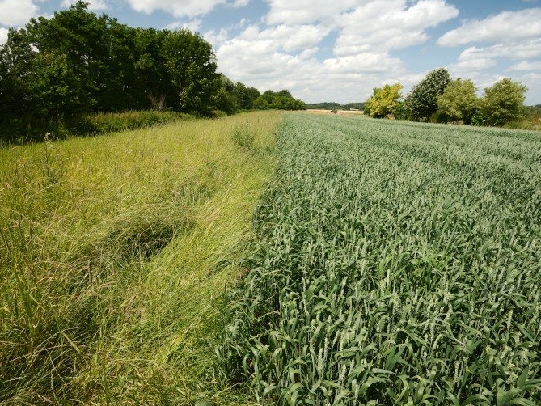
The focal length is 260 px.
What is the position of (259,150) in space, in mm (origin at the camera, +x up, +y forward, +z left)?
(1924, 9660, 469)

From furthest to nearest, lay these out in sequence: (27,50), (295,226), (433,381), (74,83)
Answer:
(27,50), (74,83), (295,226), (433,381)

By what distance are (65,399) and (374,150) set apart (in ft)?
32.9

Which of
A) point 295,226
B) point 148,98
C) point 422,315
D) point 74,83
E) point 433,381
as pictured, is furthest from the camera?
point 148,98

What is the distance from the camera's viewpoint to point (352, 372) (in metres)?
1.50

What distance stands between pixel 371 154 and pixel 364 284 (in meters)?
6.95

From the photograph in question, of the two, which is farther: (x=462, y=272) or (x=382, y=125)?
(x=382, y=125)

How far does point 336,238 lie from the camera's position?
290 centimetres

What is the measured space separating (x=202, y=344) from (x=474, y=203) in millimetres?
4631

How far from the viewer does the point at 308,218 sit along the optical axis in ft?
12.3

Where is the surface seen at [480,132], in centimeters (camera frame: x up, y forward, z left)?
(567, 2220, -1682)

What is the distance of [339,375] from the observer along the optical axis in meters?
1.64

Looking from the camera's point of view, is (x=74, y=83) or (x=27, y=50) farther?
(x=27, y=50)

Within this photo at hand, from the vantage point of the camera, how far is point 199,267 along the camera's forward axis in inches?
108

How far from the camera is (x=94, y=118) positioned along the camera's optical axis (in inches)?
520

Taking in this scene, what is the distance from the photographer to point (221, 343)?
204 cm

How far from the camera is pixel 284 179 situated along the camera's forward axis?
5.70m

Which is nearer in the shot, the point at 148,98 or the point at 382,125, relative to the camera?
the point at 382,125

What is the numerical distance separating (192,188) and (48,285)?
10.8 feet

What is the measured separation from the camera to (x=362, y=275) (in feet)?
7.17

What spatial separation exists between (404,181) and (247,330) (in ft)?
14.7

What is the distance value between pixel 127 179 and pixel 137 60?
3649 centimetres

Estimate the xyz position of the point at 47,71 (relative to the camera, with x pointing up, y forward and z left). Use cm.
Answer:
(632, 1193, 1079)
